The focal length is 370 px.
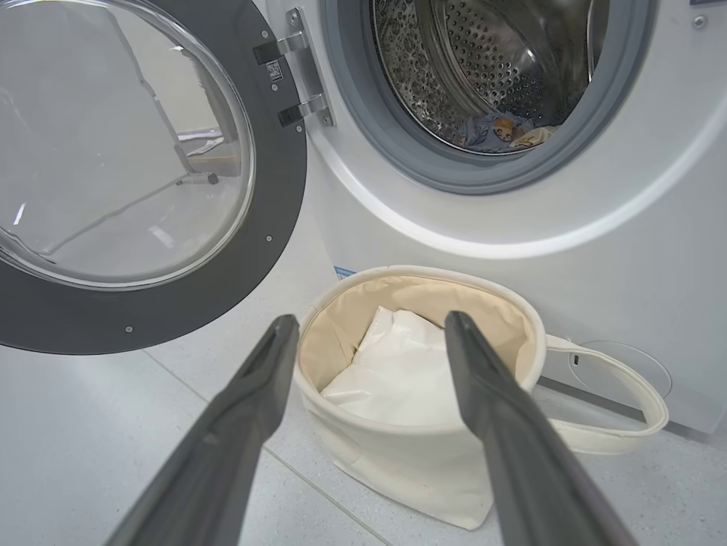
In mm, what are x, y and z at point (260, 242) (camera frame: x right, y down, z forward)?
(-142, -42, 512)

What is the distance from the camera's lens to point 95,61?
13.61 inches

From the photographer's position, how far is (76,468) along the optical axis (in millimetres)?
684

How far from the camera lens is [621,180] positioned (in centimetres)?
32.7

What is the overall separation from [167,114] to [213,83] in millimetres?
59

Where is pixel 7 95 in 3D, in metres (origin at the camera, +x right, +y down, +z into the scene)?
(-0.318, -0.159, 0.322)

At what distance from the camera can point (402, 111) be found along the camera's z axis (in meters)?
0.503

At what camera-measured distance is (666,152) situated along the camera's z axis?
29.2 cm

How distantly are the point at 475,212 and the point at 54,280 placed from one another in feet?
1.560

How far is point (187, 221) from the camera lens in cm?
44.3

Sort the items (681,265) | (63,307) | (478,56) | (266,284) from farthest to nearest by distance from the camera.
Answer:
(266,284), (478,56), (63,307), (681,265)

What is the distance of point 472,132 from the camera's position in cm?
61.7

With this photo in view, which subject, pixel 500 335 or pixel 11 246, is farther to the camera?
pixel 500 335

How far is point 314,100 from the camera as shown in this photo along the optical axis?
19.17 inches

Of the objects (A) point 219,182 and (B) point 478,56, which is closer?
(A) point 219,182

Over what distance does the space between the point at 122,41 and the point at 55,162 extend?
13.4 cm

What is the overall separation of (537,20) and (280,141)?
48.0 centimetres
